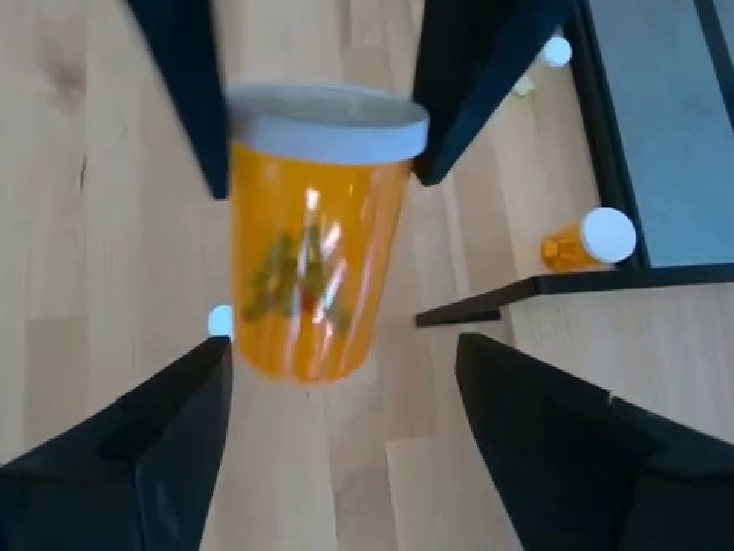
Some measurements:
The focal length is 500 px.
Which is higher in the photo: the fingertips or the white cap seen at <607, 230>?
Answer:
the white cap seen at <607, 230>
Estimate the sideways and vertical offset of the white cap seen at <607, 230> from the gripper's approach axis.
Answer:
23.7cm to the right / 4.9cm down
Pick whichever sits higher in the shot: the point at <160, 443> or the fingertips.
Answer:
the fingertips
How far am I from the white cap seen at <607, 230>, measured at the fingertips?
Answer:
37.5cm
